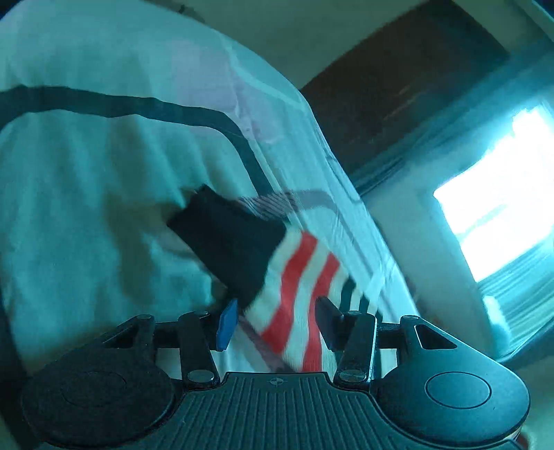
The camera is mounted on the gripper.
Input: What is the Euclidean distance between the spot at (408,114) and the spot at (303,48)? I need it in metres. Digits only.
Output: 0.90
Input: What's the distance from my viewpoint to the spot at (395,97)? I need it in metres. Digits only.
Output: 1.54
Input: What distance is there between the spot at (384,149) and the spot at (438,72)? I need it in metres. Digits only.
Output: 0.78
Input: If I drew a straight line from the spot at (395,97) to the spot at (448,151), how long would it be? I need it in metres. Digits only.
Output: 0.55
